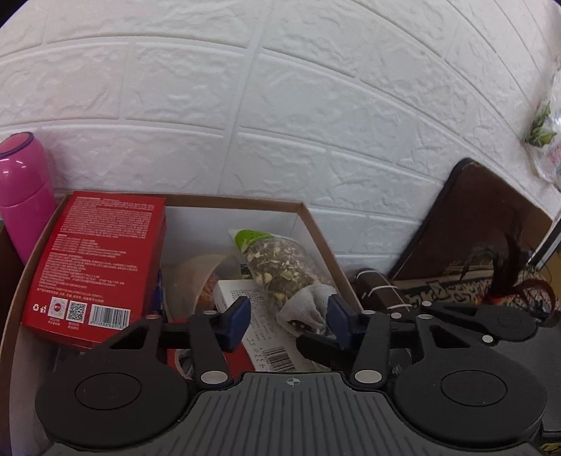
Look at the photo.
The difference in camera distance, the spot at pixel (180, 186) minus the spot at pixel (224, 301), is 1.3 inches.
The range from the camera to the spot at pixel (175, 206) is 9.5 inches.
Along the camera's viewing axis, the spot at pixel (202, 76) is 7.0 inches out.
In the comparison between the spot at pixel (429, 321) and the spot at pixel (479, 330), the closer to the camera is the spot at pixel (429, 321).
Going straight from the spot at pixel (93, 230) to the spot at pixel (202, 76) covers 6.1 inches.
